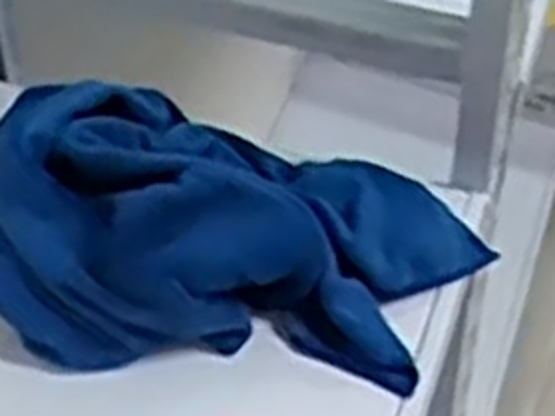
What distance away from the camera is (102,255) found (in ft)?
2.338

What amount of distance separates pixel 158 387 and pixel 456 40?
25.2cm

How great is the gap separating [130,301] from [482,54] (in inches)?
9.36

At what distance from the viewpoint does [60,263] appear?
712mm

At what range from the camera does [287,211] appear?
0.710 meters

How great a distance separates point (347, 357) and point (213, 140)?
0.458 feet

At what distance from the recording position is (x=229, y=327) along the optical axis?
0.709m

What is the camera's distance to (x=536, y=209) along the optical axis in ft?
6.605

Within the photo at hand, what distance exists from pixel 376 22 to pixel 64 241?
0.717ft

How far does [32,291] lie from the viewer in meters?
0.709

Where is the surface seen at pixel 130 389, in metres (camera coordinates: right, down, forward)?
(-0.079, 0.098, 0.745)

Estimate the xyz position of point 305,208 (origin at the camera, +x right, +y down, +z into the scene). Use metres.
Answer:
(0.015, 0.000, 0.715)

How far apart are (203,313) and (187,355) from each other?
0.045 m

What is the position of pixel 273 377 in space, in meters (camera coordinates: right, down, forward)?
(-0.002, 0.091, 0.737)

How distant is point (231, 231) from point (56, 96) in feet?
0.443

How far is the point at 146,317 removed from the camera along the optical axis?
70.3cm

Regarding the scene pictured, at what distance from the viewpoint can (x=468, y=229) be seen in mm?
786

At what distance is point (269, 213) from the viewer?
27.84 inches
